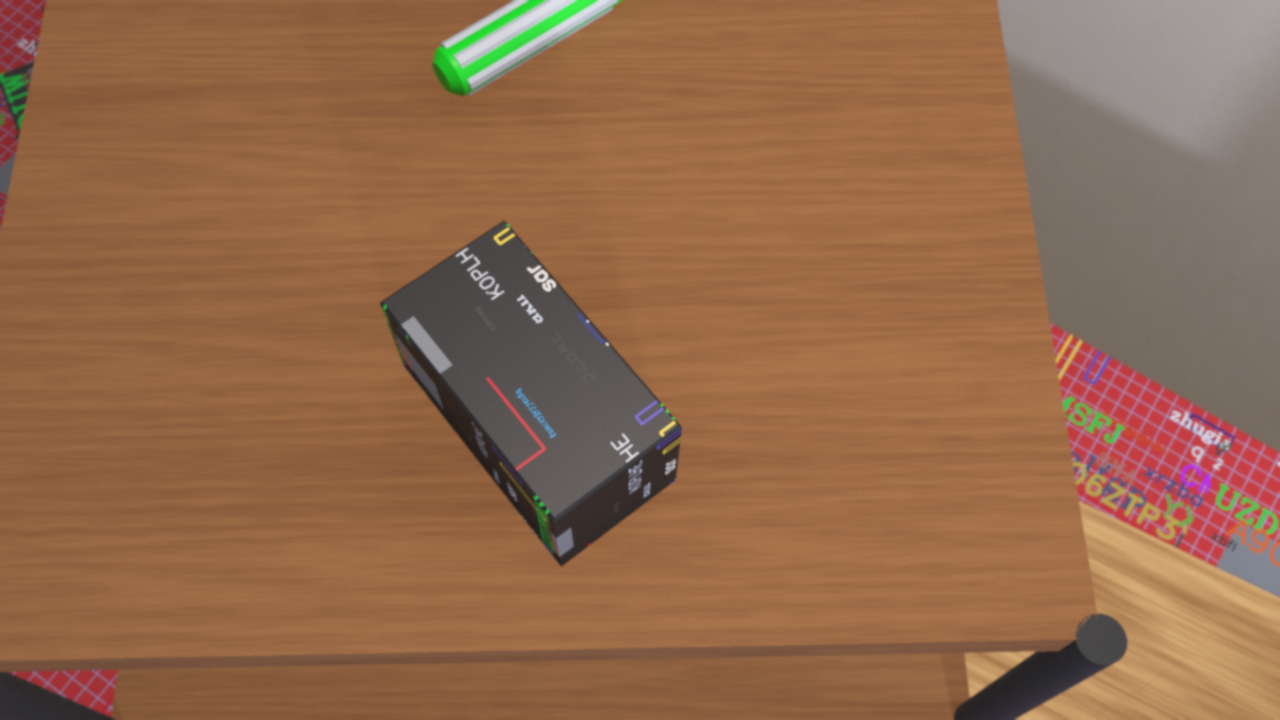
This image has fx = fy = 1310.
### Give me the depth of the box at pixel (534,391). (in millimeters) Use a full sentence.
The range from the camera to the box at pixel (534,391) is 333 millimeters.

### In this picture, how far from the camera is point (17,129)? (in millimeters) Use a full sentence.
From the lens, point (17,129) is about 741 millimeters away.

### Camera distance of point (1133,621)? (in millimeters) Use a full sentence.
The depth of point (1133,621) is 657 millimeters.

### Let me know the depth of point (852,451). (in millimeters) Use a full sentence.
Point (852,451) lies at roughly 373 millimeters from the camera.

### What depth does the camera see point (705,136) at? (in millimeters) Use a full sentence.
From the look of it, point (705,136) is 415 millimeters from the camera.

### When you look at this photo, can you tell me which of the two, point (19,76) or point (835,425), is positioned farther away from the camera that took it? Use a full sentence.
Between point (19,76) and point (835,425), the greater distance from the camera belongs to point (19,76).

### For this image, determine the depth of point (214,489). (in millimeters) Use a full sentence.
The camera is separated from point (214,489) by 366 millimeters.

